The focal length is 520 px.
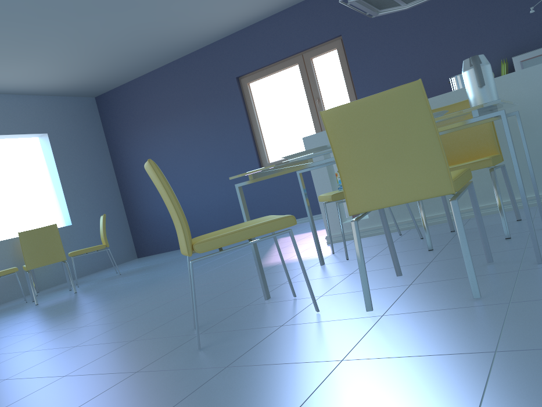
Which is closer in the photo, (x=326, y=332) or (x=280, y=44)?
(x=326, y=332)

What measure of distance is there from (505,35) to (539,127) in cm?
239

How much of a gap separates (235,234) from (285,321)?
38 cm

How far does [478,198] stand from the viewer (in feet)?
10.5

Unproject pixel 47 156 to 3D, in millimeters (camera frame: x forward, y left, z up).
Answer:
(6998, 3011, 639)

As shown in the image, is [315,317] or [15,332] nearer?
[315,317]

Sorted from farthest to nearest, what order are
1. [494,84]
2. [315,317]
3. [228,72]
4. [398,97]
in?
[228,72]
[494,84]
[315,317]
[398,97]

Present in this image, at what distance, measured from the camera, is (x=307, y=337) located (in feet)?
5.41

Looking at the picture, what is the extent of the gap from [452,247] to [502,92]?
1.16 m

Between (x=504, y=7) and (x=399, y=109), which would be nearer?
(x=399, y=109)

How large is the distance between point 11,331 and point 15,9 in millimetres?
2658

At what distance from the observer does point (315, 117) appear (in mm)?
6092

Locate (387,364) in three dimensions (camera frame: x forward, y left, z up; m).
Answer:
(1.26, -0.28, -0.40)

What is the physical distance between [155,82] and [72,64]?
131 cm

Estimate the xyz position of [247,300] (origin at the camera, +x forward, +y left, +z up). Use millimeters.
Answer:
(2499, 115, -469)

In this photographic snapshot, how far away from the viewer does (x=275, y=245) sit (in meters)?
4.61

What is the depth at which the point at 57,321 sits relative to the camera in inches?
136

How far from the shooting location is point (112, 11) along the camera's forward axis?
193 inches

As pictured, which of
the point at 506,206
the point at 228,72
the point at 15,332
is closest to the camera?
the point at 506,206

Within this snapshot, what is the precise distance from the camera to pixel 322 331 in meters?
1.67

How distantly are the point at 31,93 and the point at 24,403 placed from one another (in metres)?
5.91

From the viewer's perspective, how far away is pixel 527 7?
15.8ft

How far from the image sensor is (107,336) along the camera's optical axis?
98.5 inches
